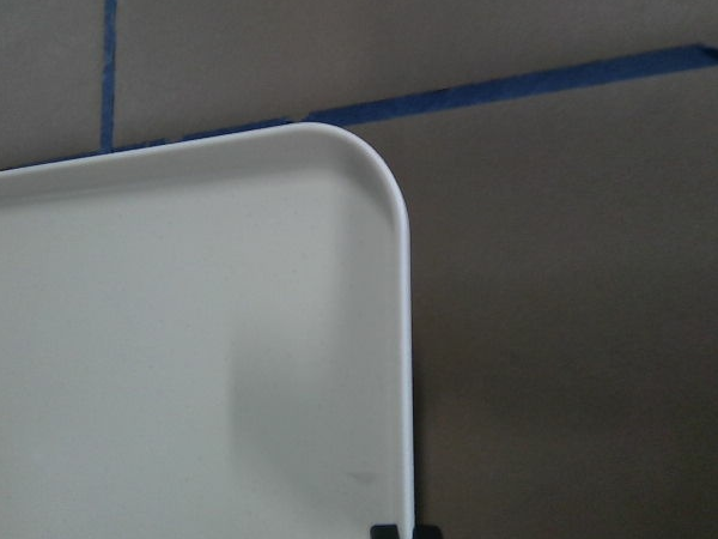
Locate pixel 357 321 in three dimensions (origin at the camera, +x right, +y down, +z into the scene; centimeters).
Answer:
(-0.1, 1.9, 20.7)

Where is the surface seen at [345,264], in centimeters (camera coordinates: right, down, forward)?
(-0.5, -0.2, 21.0)

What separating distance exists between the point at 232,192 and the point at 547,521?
173 mm

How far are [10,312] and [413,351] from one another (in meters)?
0.181

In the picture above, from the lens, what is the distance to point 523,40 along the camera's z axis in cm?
21.9

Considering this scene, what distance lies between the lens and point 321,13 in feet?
0.838

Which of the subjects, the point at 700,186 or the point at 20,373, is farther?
the point at 20,373

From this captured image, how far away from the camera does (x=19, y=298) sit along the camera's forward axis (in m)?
0.247

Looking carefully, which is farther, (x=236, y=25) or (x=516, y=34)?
(x=236, y=25)

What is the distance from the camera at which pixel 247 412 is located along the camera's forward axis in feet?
0.682

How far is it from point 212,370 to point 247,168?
8.2cm

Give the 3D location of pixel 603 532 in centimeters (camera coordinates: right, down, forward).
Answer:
(8.5, 9.2, 19.4)

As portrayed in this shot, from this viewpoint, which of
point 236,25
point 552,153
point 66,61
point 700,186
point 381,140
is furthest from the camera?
point 66,61

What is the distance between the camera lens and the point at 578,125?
0.208 metres

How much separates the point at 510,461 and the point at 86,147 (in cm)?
26.5

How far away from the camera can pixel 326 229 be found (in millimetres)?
212

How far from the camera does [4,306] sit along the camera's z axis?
0.818ft

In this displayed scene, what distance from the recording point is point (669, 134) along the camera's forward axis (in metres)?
0.196

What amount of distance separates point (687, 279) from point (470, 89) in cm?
10.8

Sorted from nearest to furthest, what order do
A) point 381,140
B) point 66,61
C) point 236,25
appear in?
point 381,140 < point 236,25 < point 66,61

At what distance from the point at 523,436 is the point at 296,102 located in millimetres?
172

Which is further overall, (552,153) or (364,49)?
(364,49)

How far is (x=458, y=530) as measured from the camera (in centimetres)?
21.1
